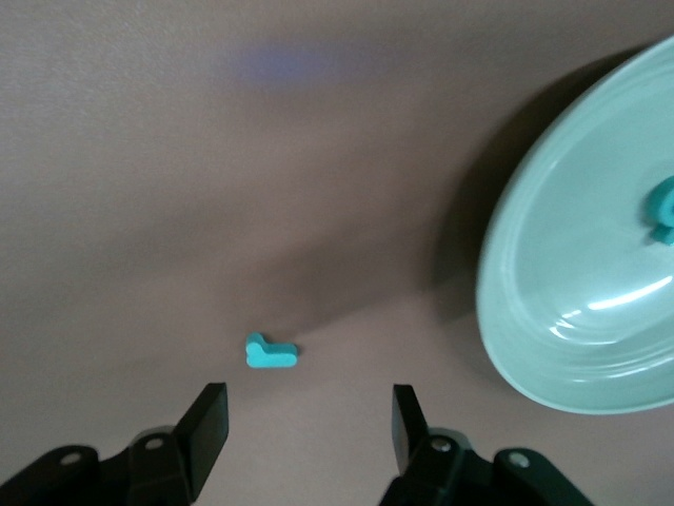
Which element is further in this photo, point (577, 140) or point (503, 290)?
point (503, 290)

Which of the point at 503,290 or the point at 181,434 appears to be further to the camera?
the point at 503,290

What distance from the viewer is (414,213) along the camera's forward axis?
187mm

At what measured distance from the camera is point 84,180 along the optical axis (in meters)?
0.163

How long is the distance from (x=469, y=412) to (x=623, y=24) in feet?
0.696

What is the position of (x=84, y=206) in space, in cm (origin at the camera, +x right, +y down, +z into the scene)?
(-10.6, -2.0, 16.7)

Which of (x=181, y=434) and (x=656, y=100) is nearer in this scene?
(x=181, y=434)

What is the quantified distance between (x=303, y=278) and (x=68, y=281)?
0.346 feet

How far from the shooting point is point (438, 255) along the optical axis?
0.198 metres

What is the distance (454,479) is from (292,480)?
0.632ft

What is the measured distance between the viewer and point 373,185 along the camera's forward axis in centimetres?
17.9

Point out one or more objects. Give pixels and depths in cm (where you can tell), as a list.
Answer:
- green plate (574, 286): 21.2 cm
- teal letter (663, 211)

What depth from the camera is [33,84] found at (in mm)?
146

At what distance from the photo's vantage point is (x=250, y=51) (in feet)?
0.491

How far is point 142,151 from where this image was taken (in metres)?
0.161

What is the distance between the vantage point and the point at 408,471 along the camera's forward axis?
0.324 feet

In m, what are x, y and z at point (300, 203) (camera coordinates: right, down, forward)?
(-0.017, -0.022, 0.179)

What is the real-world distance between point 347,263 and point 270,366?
67 mm
